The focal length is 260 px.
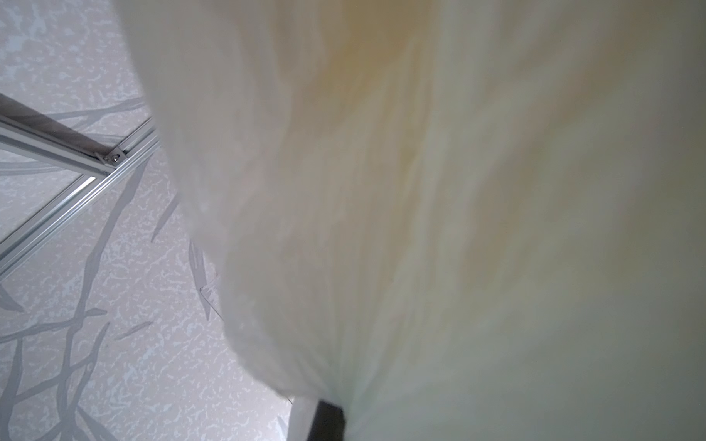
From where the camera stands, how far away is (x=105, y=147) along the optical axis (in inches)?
18.75

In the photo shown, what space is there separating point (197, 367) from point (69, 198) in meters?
0.395

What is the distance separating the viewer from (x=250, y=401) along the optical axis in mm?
530

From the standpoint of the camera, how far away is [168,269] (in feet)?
1.720

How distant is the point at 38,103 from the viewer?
1.150 ft

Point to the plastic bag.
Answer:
[463,228]

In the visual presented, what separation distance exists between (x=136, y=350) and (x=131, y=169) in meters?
0.344

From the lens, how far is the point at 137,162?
52.1cm

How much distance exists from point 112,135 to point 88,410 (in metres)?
0.498

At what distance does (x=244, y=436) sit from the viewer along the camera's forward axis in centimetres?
52.3

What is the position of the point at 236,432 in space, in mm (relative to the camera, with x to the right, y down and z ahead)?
(-239, 404, 521)

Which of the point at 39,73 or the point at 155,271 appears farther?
the point at 155,271

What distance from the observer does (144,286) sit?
0.515 m

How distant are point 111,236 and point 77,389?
11.07 inches

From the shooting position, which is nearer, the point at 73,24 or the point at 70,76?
the point at 73,24

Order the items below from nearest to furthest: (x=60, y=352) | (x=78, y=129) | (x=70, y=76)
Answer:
(x=70, y=76) → (x=78, y=129) → (x=60, y=352)

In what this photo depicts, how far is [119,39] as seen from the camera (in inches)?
14.54

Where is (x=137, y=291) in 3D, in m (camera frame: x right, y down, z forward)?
(-0.440, 0.134, 0.513)
